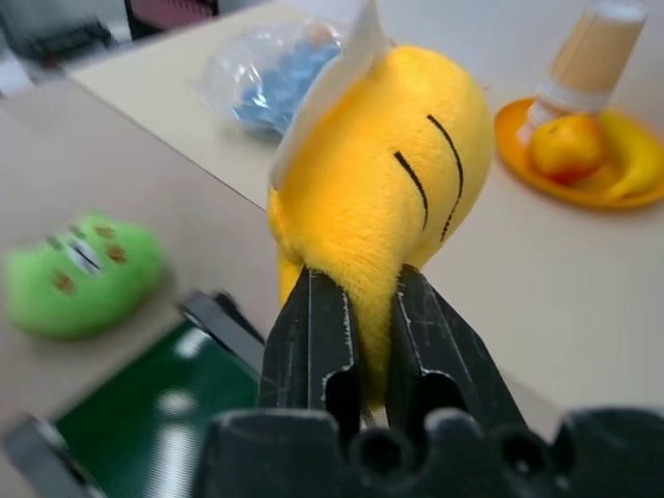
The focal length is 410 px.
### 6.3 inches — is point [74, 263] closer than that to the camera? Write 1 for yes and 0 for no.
0

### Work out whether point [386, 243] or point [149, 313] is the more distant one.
point [149, 313]

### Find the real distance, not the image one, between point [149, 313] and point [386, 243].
10.6 inches

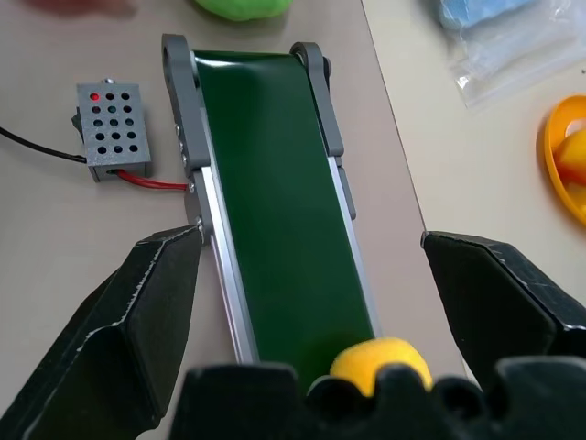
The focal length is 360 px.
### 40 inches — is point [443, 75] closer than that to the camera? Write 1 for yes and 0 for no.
1

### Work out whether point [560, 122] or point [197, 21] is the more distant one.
point [560, 122]

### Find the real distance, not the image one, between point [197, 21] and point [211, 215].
7.9 inches

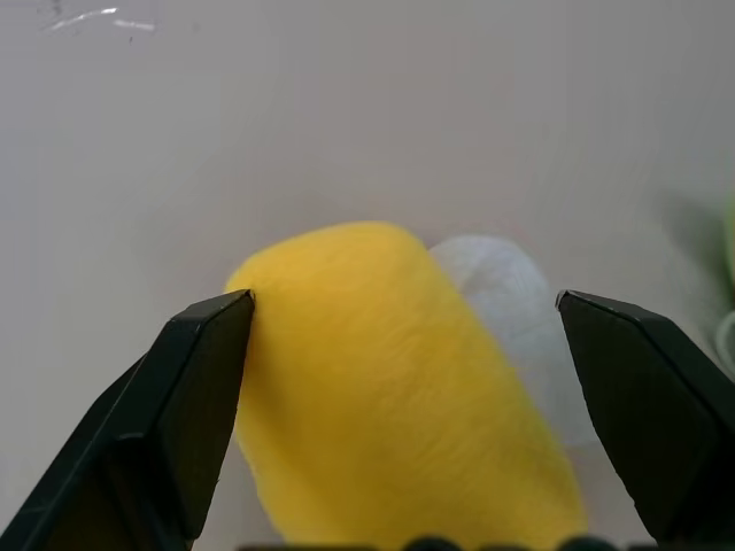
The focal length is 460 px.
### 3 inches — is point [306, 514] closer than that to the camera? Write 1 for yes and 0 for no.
0

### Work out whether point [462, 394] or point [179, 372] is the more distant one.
point [462, 394]

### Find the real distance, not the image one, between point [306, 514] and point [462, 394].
1.6 inches

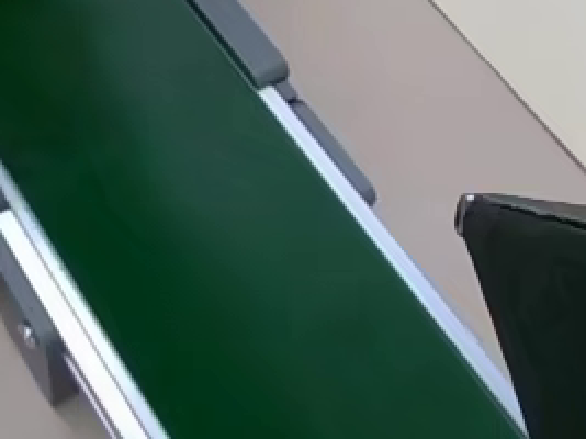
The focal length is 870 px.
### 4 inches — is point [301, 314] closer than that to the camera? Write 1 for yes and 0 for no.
0

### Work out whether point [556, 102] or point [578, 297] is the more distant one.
point [556, 102]

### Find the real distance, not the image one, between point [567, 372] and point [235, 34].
8.3 inches

